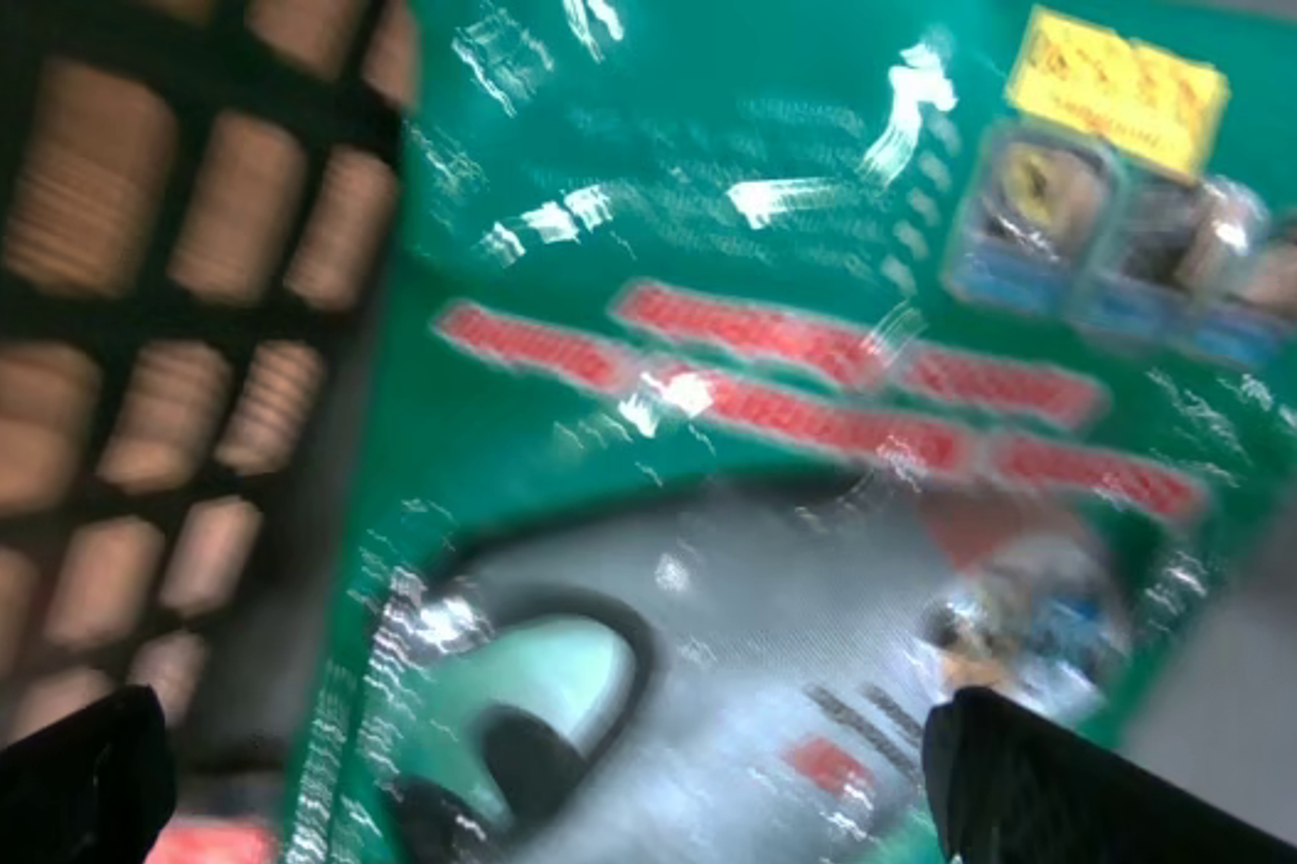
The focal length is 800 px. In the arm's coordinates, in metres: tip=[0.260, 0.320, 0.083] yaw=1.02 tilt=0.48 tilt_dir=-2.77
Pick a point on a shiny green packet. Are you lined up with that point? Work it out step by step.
Shiny green packet: pixel (759, 444)
Where the gripper would land: (621, 646)
Offset right in the image ≈ 0.018 m
Offset up in the image ≈ 0.031 m
Image right, in the arm's axes = (cos(yaw), sin(yaw)) = (cos(1.02), sin(1.02)) = (0.523, 0.852)
Image up, in the arm's axes = (-sin(yaw), cos(yaw)) = (-0.852, 0.523)
Move = offset right × image right + offset up × image up = 0.018 × (0.523, 0.852) + 0.031 × (-0.852, 0.523) = (-0.017, 0.032) m
Target = tip + move = (0.260, 0.320) + (-0.017, 0.032) = (0.243, 0.352) m
Length of the move = √((-0.017)² + 0.032²) = 0.036 m
Lined up (within 0.02 m)? 0.036 ≥ 0.02, so no
